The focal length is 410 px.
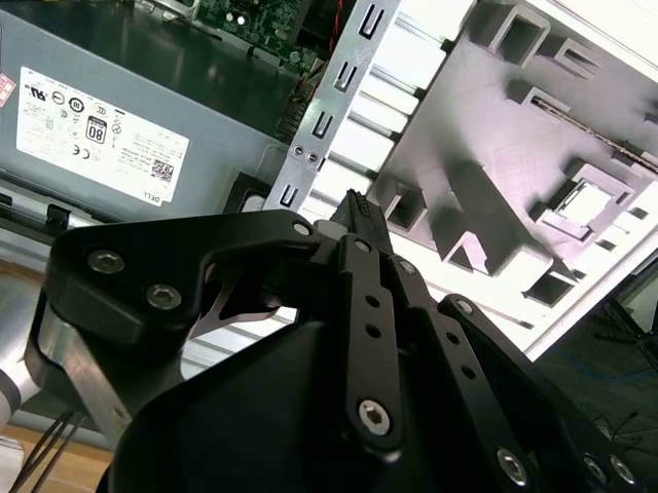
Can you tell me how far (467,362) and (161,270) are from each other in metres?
0.068

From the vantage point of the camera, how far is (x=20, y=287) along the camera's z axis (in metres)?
0.426

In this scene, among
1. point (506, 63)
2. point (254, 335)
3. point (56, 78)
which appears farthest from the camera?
point (254, 335)

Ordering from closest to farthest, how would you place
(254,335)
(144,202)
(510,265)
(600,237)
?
(144,202)
(510,265)
(600,237)
(254,335)

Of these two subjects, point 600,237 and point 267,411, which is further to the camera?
point 600,237

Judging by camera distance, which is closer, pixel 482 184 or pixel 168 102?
pixel 168 102

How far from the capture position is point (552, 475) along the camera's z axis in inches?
3.25

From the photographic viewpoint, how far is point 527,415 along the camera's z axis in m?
0.095

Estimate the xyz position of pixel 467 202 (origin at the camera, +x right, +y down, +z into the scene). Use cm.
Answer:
(11.4, -3.3, 33.2)

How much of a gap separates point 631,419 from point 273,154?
2379 mm

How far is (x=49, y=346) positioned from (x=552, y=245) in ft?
1.377

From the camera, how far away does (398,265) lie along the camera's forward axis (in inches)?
5.03

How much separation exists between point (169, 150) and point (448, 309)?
5.96 inches

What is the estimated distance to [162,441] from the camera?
0.055 meters

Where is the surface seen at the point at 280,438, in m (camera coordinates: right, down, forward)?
(-0.007, 0.031, 0.063)

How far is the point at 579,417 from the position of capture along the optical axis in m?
0.091

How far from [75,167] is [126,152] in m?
0.030

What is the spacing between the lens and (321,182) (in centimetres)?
37.5

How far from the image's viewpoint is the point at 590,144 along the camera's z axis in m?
0.341

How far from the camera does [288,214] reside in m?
0.123

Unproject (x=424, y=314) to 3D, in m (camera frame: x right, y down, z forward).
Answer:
(0.024, 0.018, 0.103)

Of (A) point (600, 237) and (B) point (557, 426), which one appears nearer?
(B) point (557, 426)
